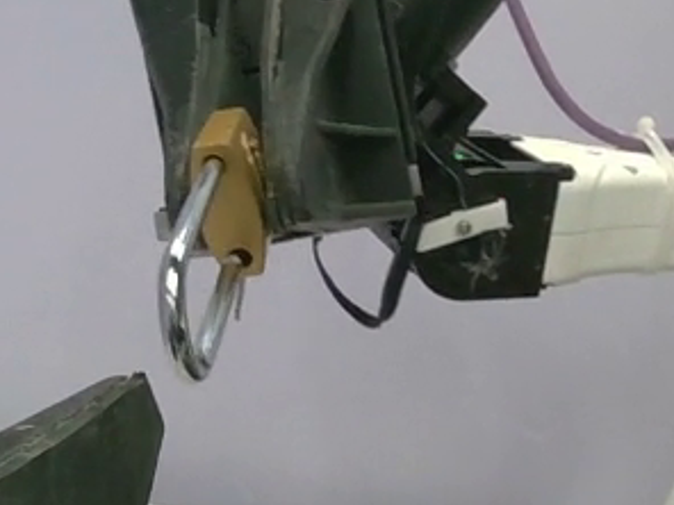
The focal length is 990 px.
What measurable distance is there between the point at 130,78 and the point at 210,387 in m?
0.280

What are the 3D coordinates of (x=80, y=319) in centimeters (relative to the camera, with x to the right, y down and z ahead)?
(-22.2, 6.0, 90.6)

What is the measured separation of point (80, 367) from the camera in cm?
91.9

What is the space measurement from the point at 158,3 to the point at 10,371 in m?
0.725

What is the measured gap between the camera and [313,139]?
0.240 meters

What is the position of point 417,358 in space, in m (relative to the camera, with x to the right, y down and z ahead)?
(0.075, 0.095, 0.884)

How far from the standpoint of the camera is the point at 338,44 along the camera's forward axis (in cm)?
27.2

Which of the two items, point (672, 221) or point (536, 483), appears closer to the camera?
point (672, 221)

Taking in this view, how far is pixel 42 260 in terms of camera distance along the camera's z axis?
0.894m

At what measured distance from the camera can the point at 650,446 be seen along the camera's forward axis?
88.7 cm

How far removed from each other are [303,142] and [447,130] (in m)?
0.164

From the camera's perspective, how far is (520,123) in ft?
2.712

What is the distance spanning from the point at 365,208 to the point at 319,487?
704mm

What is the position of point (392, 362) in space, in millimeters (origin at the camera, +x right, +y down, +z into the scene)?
(52, 100, 888)

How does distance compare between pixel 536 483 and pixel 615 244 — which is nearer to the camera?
pixel 615 244

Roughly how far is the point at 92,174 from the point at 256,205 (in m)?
0.687

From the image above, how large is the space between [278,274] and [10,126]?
0.252 meters

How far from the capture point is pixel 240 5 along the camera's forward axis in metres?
0.289

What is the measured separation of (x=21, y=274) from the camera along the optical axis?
2.952 ft

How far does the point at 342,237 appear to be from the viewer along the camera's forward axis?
857 mm
